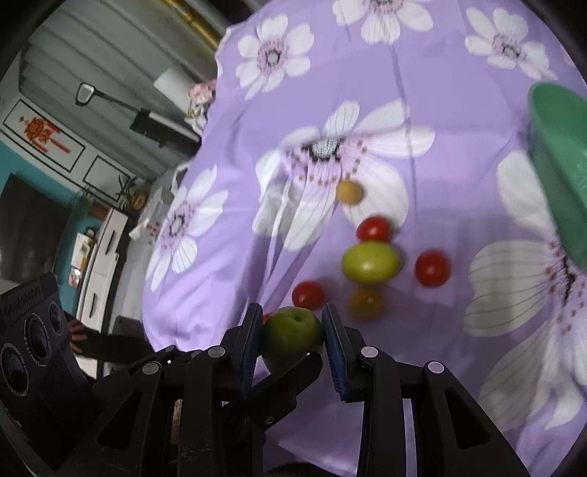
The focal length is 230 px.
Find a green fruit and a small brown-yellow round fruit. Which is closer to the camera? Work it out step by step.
Green fruit: at (369, 262), depth: about 15.6 cm
Small brown-yellow round fruit: at (349, 191), depth: about 20.5 cm
Depths: 15.6 < 20.5
Answer: green fruit
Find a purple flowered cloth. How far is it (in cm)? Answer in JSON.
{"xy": [402, 98], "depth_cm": 23.1}
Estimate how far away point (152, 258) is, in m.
0.403
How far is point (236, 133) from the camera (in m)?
0.406
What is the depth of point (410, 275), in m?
0.162
